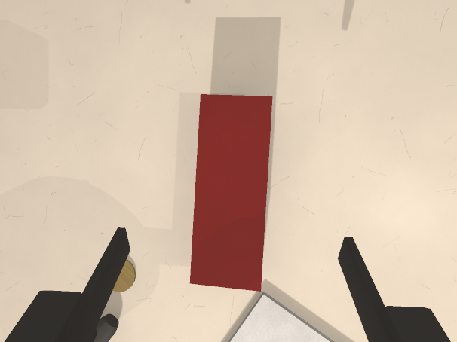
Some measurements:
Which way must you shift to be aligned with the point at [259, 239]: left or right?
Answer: Right.
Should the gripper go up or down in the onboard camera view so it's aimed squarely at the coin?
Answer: Down.
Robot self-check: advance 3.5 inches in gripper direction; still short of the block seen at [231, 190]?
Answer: Nope.
